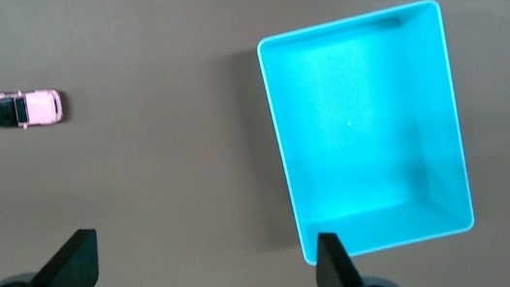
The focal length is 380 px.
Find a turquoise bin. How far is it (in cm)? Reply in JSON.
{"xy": [361, 94], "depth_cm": 58.9}
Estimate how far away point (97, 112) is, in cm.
59.6
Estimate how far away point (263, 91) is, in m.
0.59
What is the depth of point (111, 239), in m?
0.62
